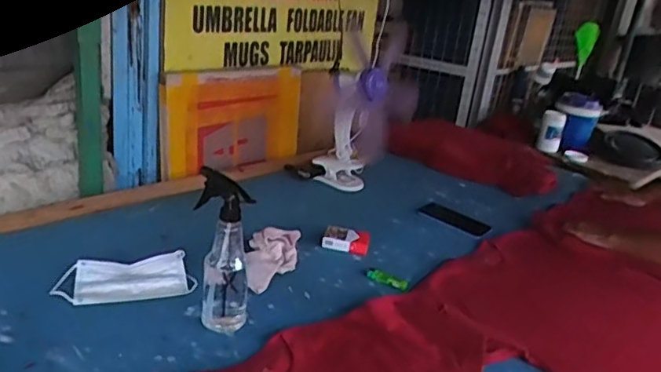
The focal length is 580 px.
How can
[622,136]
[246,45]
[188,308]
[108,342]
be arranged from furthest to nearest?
[622,136], [246,45], [188,308], [108,342]

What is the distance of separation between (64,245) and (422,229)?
2.394 feet

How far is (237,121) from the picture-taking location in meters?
1.539

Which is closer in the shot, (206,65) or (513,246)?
(513,246)

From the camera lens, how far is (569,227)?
1.293 m

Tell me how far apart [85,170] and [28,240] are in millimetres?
327

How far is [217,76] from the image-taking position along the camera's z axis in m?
1.479

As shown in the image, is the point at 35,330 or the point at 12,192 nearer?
the point at 35,330

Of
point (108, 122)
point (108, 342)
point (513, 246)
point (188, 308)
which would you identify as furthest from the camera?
point (108, 122)

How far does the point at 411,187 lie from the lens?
1482 mm

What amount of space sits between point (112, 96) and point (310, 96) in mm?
570

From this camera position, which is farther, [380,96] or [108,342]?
[380,96]

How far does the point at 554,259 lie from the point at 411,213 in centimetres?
32.9

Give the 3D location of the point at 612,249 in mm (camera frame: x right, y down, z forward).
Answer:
(610, 137, 1259)

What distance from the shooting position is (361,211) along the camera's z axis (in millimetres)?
1320

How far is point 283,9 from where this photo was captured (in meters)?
1.581

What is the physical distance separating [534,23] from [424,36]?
1.767ft

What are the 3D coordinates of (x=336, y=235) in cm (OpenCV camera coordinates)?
(1.2, 9.9, 117.8)

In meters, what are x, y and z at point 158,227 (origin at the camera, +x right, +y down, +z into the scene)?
(-0.322, 0.077, 1.093)

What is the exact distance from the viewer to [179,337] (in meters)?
0.872

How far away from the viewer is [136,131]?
1441 mm

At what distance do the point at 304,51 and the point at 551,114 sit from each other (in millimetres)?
1202

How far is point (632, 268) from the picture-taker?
1.236 metres
